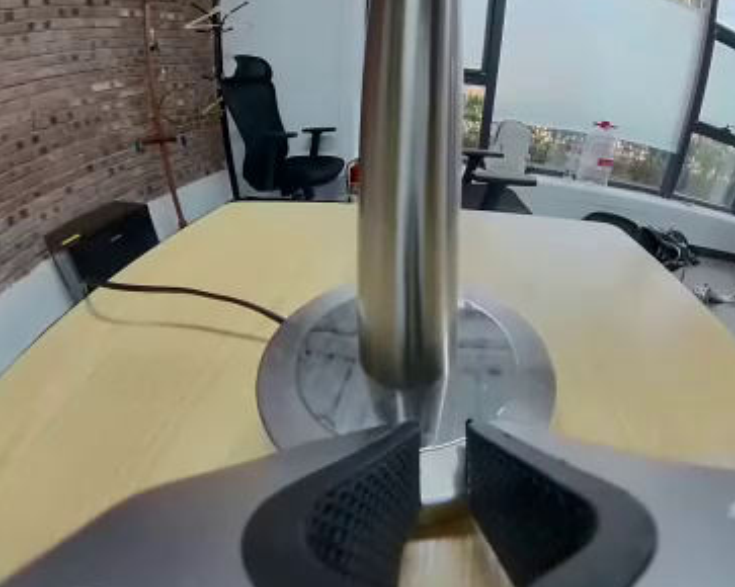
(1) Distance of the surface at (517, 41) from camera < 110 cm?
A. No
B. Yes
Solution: A
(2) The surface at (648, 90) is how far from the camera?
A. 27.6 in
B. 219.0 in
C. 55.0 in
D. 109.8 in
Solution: C
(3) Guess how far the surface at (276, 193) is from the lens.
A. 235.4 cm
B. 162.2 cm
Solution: A
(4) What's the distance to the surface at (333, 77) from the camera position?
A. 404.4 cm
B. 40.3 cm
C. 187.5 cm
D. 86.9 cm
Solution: C
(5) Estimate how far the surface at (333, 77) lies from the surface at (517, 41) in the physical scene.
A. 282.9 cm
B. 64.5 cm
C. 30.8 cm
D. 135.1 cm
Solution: D
